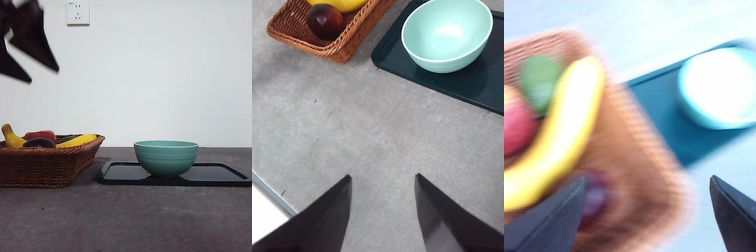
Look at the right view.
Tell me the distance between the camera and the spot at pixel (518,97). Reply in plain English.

From where the picture was taken, the spot at pixel (518,97) is about 25.8 centimeters away.

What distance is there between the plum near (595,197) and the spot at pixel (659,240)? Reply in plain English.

The vector from the plum near (595,197) to the spot at pixel (659,240) has a length of 7.0 centimeters.

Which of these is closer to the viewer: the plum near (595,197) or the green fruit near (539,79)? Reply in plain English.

Out of the plum near (595,197) and the green fruit near (539,79), closest to the camera is the plum.

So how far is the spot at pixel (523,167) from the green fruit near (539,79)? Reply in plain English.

Taking depth into account, the spot at pixel (523,167) and the green fruit near (539,79) are 10.5 centimeters apart.

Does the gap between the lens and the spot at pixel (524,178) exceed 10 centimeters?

Yes

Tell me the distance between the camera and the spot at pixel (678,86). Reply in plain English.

From where the picture was taken, the spot at pixel (678,86) is about 37.2 centimeters away.

